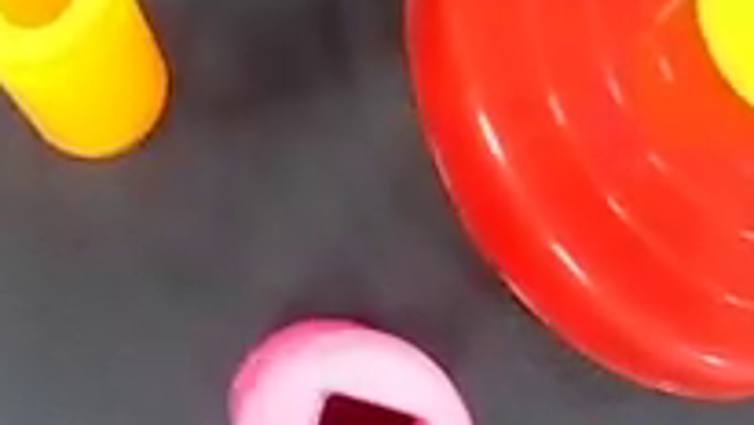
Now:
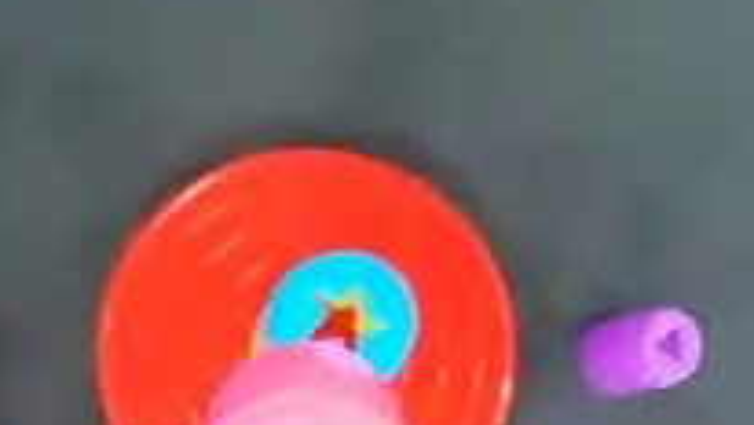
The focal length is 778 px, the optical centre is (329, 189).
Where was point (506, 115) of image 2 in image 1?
out of view
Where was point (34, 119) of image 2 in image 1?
out of view
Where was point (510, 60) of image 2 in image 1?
out of view
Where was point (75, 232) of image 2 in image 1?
out of view
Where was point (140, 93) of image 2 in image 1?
out of view
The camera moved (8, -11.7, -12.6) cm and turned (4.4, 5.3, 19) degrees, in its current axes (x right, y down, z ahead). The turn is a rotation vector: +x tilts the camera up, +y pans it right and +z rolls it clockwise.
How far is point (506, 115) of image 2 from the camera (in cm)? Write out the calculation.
In image 1: out of view, so can't triangulate
Depth: about 36.1 cm
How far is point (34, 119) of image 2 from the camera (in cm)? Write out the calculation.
In image 1: out of view, so can't triangulate
Depth: about 33.7 cm
